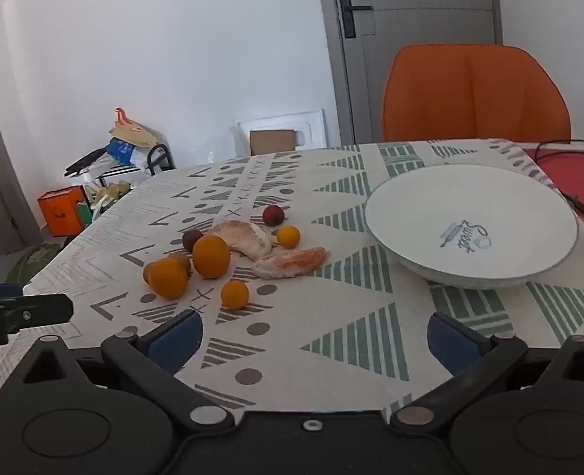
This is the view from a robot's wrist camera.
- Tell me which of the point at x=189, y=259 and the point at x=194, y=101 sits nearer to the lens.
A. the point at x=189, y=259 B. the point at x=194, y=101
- A. the point at x=189, y=259
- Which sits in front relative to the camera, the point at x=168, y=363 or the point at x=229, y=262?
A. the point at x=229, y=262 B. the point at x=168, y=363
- B. the point at x=168, y=363
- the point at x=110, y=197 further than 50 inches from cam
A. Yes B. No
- A. Yes
